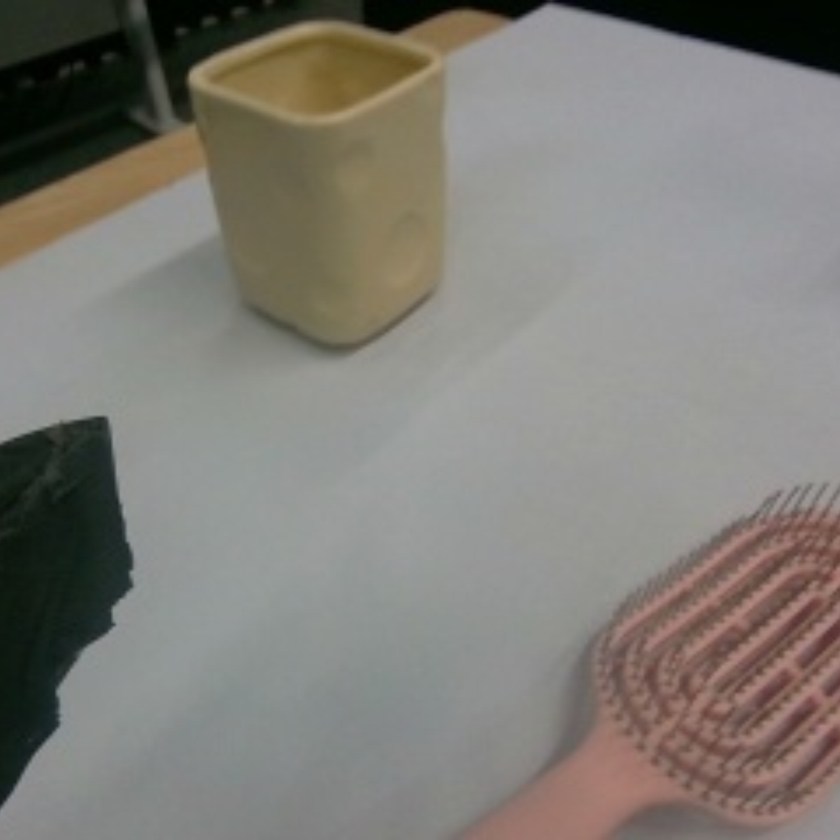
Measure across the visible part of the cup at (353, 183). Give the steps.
True size ≈ 9.7 cm
Edge pixels: (211, 183), (442, 183)
Apparent size = 442 - 211 = 231 px
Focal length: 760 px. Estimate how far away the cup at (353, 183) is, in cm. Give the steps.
Depth = focal length · true size / apparent size = 760 · 9.7 / 231 = 31.9 cm
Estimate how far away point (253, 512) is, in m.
0.28
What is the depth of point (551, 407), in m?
0.32
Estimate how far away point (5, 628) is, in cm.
6.7
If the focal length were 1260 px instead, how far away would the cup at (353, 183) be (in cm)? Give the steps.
Depth = focal length · true size / apparent size = 1260 · 9.7 / 231 = 52.9 cm
